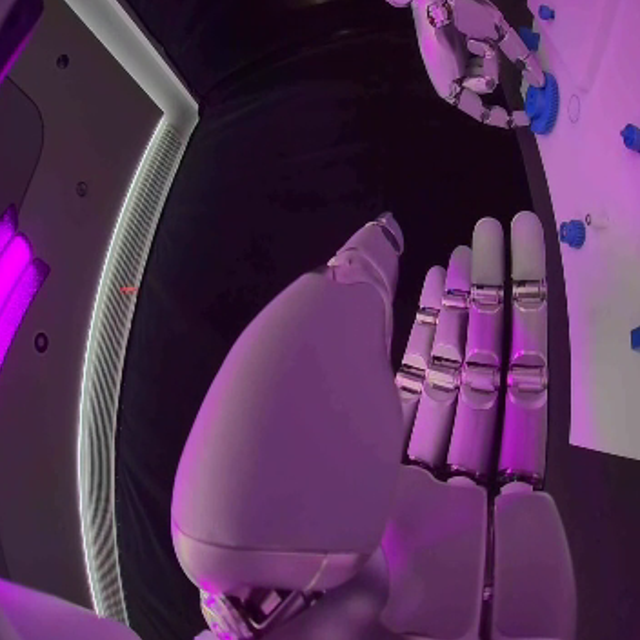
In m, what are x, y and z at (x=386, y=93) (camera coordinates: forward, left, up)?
(0.784, -0.234, 0.708)

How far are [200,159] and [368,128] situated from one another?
99.5 centimetres

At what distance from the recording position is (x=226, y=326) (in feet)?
2.781

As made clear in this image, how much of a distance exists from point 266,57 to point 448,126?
1.160 m

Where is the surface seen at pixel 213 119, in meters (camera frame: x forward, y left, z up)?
(1.316, 0.707, 1.003)

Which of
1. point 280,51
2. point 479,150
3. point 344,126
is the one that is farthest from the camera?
point 280,51

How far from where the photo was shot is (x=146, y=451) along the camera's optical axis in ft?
2.958

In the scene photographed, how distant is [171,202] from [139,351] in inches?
27.29

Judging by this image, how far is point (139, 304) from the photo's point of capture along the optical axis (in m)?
1.177

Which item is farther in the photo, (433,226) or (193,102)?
(193,102)

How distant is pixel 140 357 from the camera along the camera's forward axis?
1.061 meters

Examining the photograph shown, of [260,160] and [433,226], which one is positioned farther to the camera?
[260,160]

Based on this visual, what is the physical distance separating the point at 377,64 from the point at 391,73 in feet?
0.339

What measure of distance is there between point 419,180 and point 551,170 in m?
0.519

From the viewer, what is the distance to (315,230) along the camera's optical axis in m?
0.771

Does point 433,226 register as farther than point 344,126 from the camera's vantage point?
No

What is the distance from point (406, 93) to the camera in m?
0.748

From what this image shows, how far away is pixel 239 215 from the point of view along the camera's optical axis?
0.951m

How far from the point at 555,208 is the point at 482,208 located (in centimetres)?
45.1

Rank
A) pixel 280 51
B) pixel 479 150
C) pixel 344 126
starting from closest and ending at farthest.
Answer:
pixel 479 150 < pixel 344 126 < pixel 280 51

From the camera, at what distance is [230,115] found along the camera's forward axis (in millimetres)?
1225

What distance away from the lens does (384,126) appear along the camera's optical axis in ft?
2.465

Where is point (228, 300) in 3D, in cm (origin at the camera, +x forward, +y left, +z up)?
(86.9, 33.2, 5.4)
